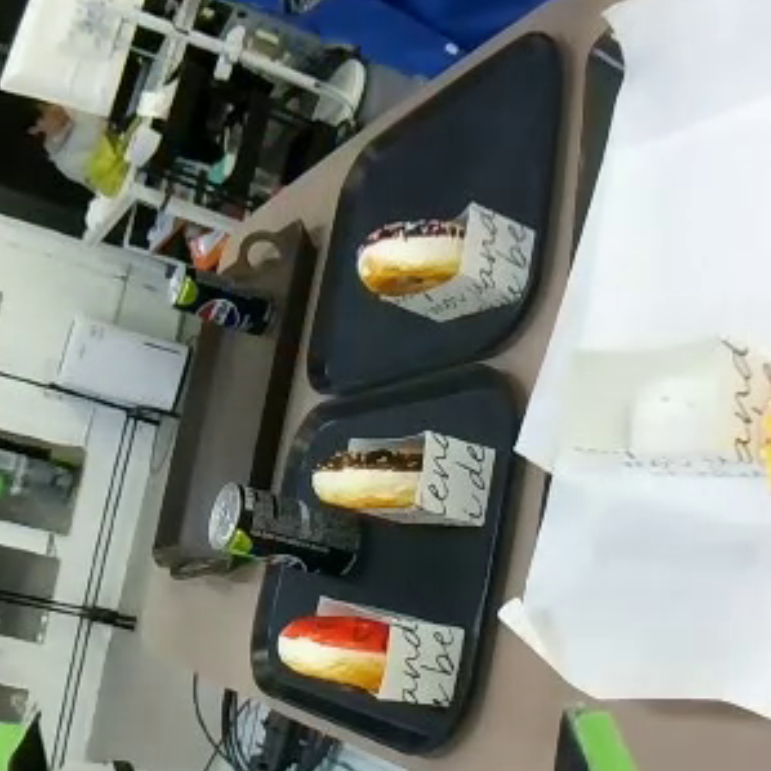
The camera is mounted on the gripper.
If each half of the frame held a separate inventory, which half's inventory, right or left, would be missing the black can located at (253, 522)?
Right.
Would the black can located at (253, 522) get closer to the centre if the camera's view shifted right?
No.
